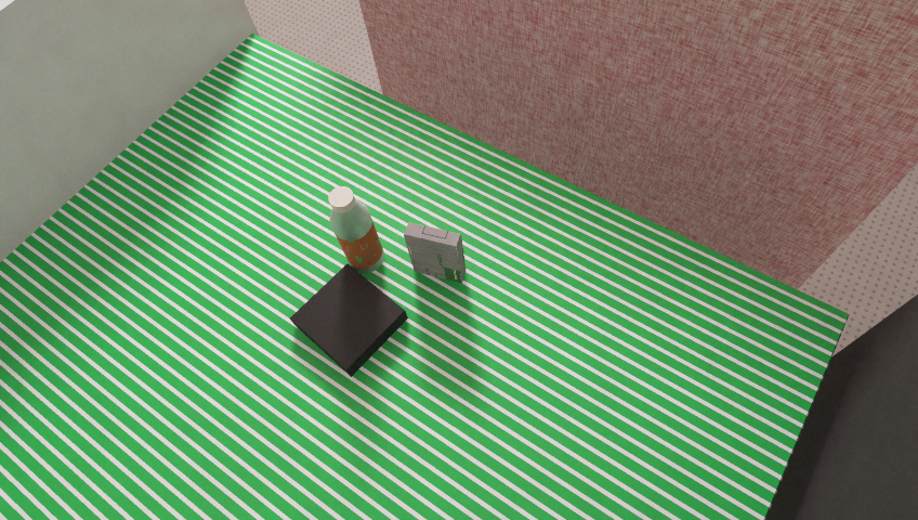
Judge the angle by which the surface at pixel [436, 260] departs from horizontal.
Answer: 90 deg
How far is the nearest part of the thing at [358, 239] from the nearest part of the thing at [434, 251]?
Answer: 0.05m
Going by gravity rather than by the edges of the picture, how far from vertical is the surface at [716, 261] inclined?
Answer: 90 deg
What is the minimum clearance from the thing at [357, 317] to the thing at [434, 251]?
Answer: 0.06m
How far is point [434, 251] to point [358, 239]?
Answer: 0.10m
